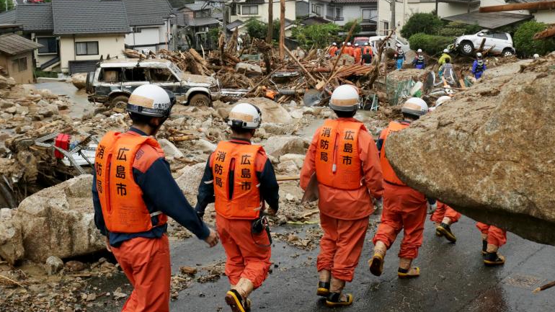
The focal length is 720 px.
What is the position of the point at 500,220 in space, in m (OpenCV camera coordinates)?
(1.60, 0.46, 5.16)

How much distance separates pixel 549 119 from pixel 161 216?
275cm

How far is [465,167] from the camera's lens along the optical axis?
511cm

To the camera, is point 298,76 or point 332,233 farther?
point 298,76

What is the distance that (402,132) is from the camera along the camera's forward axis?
5695 millimetres

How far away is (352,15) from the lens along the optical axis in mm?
56665

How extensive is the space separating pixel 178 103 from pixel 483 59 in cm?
1205

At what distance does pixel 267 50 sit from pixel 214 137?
9.67m

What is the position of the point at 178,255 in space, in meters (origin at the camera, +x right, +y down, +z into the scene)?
(-1.11, 1.11, 8.09)

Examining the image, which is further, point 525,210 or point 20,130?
point 20,130

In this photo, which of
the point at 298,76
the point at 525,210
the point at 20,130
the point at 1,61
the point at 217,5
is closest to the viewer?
the point at 525,210

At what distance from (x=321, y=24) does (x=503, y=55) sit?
85.9 feet

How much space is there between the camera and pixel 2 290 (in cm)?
675

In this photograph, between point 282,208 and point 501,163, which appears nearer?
point 501,163

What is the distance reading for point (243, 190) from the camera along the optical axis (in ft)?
20.1

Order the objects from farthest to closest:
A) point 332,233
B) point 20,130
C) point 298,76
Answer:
point 298,76
point 20,130
point 332,233

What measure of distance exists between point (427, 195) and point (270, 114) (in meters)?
15.0

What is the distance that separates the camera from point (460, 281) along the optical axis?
7436 millimetres

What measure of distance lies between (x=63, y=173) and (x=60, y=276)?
3600 millimetres

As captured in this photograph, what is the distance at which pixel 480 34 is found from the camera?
1260 inches

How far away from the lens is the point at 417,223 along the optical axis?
744 cm

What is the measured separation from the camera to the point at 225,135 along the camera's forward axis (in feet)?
58.3

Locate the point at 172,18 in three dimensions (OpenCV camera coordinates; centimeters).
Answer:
(-801, -1052, 5472)
